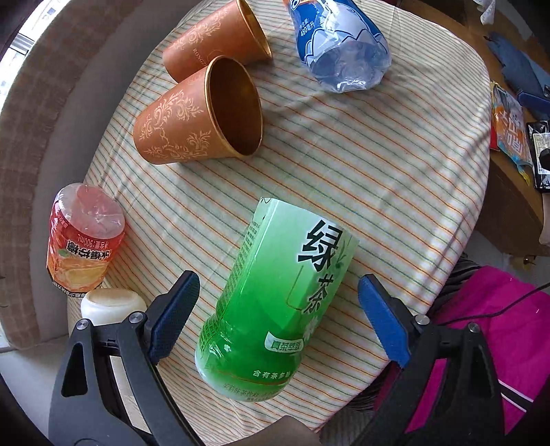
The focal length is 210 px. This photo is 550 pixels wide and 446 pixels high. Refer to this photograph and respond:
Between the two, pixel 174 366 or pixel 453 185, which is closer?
pixel 453 185

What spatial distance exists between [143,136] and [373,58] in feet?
0.539

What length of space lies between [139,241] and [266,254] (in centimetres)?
15.4

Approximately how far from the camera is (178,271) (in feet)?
0.543

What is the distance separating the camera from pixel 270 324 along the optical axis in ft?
0.296

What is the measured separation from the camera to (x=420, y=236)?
13.0cm

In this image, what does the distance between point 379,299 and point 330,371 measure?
99 mm

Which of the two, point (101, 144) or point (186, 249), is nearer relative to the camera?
point (186, 249)

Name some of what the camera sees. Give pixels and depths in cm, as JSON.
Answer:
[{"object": "white container", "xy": [113, 304], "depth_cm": 12.6}, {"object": "green cup", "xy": [275, 291], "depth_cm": 9.2}]

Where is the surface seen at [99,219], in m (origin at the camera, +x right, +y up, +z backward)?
(-0.158, -0.002, -0.140)

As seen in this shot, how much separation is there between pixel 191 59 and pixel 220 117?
0.061 meters

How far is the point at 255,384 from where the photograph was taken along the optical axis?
0.280ft

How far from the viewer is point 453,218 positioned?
0.122 m

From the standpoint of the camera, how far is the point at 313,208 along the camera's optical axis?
0.482ft

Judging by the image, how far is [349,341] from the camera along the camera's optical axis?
135mm

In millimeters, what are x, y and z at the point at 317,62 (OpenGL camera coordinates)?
(27, 100, -108)

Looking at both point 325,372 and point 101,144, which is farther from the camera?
point 101,144

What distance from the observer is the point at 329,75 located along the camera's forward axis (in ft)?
0.388
